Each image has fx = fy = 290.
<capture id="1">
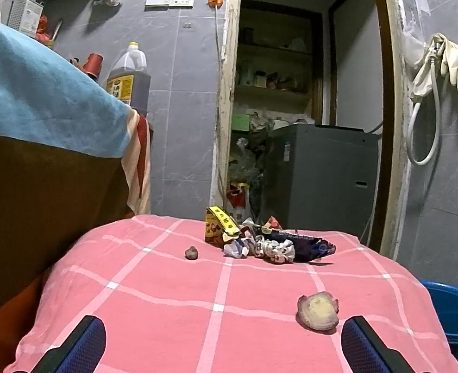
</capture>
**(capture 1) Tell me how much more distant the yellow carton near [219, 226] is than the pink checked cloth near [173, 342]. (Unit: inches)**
9.7 inches

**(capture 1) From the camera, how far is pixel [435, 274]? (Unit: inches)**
33.0 inches

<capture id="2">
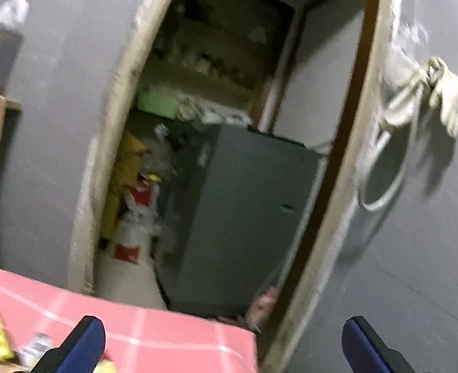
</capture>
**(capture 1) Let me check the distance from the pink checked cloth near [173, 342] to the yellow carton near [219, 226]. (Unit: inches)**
9.9 inches

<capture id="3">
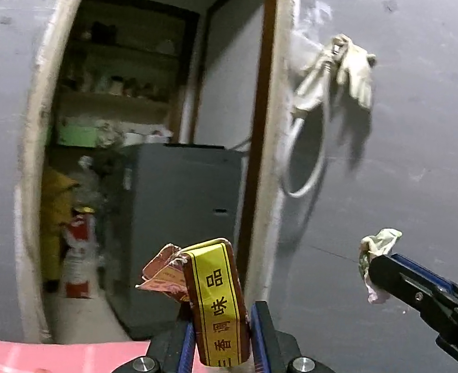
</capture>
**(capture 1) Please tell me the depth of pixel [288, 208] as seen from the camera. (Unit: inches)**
52.9 inches

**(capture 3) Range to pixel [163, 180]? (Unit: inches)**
43.2 inches

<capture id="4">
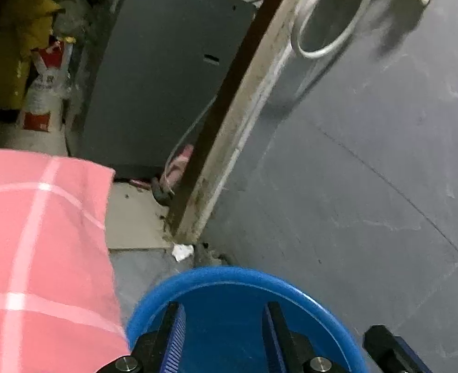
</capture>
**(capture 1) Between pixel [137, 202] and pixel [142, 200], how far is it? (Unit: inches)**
1.3 inches

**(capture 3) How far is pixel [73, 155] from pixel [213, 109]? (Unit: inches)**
35.9 inches

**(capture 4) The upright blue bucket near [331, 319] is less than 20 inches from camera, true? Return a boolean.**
true

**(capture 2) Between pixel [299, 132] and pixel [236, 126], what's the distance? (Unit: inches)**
24.3 inches

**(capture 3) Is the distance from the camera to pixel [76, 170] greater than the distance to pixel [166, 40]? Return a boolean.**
false

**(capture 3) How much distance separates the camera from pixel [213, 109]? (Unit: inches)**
67.3 inches

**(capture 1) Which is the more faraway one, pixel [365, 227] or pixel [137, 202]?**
pixel [365, 227]

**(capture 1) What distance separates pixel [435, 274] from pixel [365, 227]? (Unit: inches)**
21.9 inches

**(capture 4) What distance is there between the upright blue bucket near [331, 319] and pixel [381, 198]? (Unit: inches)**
13.8 inches

